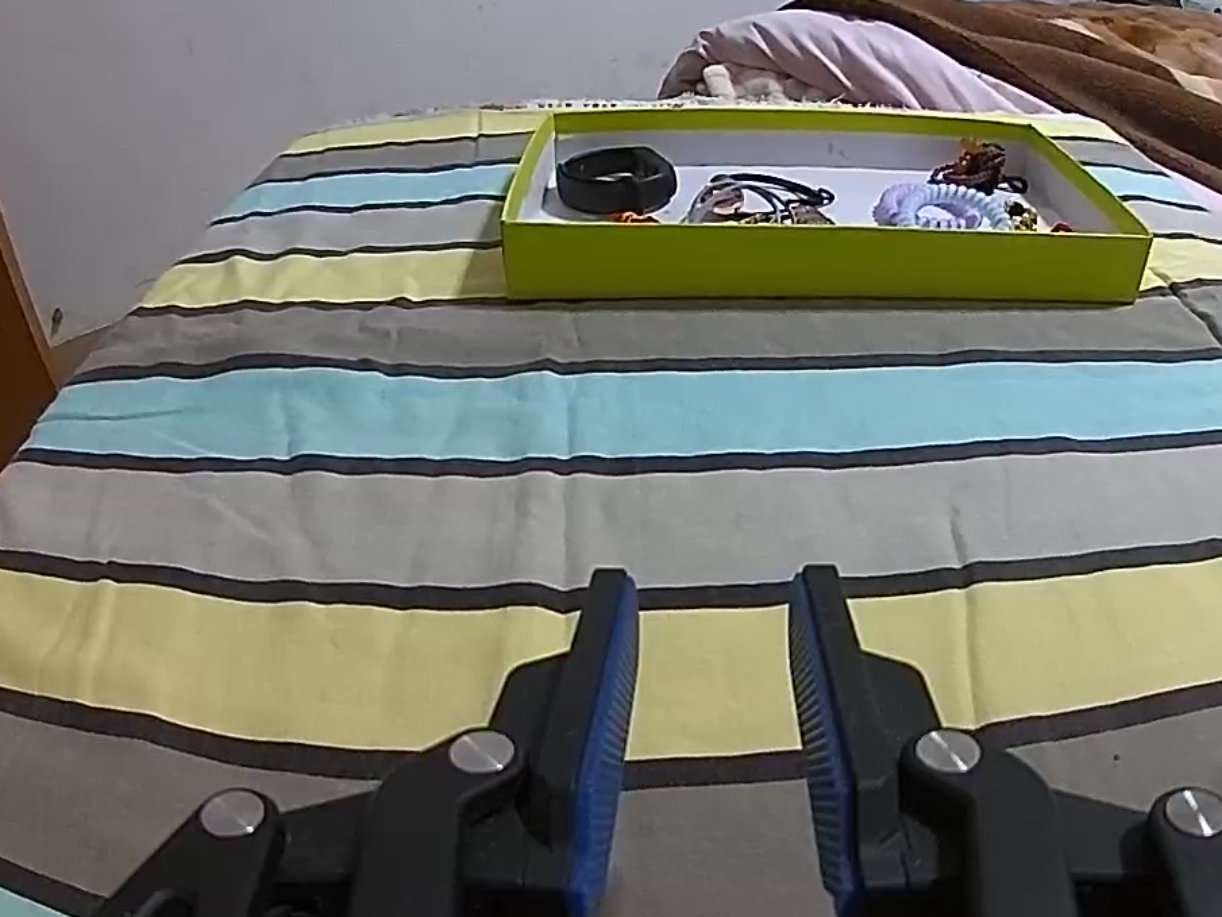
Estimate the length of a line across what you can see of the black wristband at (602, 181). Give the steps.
Real size ≈ 5.9 cm
Edges: (555, 183), (677, 178)
Size in pixels = √((677 − 555)² + (183 − 178)²) = 122 px
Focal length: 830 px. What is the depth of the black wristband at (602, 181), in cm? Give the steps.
Depth = focal length × real size ÷ size in pixels = 830 × 5.9 ÷ 122 = 40.1 cm
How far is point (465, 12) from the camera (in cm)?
124.4
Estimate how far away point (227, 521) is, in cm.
22.0
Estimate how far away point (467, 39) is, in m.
1.27
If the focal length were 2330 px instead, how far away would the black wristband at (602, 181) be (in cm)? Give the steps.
Depth = focal length × real size ÷ size in pixels = 2330 × 5.9 ÷ 122 = 112.7 cm
